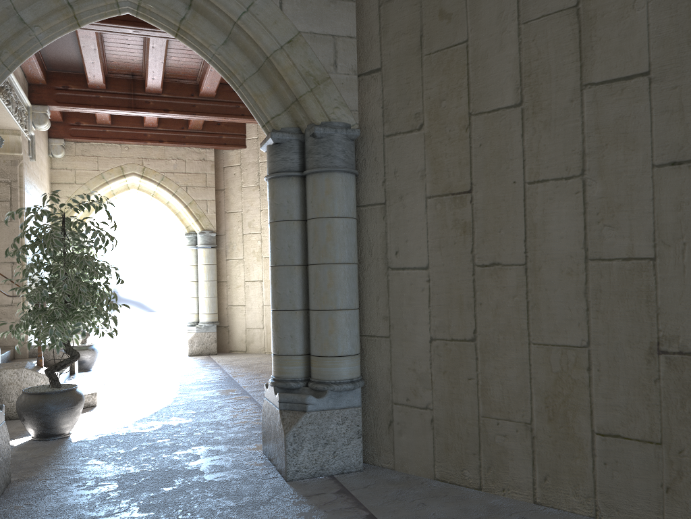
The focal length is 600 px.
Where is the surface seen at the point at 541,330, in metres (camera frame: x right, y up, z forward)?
(0.82, -0.18, 2.50)

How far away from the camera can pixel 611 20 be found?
2.28m

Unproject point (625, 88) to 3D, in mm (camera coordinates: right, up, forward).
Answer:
(1058, 751, 2256)

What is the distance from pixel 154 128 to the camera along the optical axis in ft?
26.7

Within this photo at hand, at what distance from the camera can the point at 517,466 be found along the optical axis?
2583 mm

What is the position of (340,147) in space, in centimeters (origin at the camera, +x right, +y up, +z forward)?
(-3, 70, 300)

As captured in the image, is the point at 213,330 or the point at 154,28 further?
the point at 213,330

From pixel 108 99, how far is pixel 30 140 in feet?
3.04

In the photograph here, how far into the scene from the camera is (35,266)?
3760 millimetres

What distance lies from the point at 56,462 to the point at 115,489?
70 centimetres

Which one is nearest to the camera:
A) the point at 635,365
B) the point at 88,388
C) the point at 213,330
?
the point at 635,365

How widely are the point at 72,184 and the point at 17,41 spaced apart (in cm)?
566

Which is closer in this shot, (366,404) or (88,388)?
(366,404)

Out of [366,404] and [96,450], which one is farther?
[96,450]

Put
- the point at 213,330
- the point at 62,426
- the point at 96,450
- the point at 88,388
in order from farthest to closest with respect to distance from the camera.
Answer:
the point at 213,330, the point at 88,388, the point at 62,426, the point at 96,450

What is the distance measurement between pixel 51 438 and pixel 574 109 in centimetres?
357

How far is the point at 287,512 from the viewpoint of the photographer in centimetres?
251

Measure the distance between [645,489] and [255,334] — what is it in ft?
22.1

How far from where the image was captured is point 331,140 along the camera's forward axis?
299cm

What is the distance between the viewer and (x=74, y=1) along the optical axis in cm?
278

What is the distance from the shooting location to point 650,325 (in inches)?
87.1

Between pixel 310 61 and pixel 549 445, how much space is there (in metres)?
2.11

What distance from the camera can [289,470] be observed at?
2906mm
